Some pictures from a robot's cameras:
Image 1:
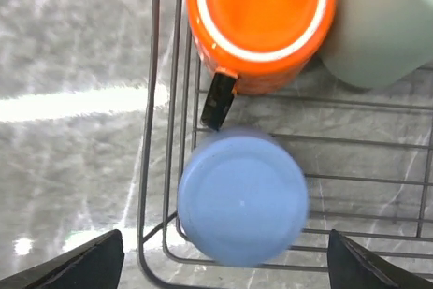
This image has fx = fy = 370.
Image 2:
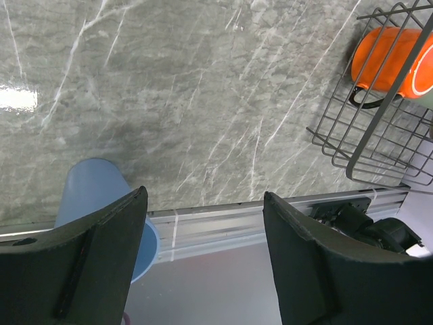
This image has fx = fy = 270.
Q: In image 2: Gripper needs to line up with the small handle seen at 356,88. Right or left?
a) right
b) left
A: a
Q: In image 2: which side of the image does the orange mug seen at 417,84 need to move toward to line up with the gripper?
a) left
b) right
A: a
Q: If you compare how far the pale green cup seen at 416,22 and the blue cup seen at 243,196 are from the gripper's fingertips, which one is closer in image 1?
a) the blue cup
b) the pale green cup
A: a
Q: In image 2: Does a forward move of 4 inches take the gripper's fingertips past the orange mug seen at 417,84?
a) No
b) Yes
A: a
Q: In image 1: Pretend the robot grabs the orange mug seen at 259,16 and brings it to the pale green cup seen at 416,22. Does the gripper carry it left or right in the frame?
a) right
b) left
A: a
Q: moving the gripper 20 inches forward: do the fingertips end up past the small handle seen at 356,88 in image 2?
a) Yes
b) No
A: a
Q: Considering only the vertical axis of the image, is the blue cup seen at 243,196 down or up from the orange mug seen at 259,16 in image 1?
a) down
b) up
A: a
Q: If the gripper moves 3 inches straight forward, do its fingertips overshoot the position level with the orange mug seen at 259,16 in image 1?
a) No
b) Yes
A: a
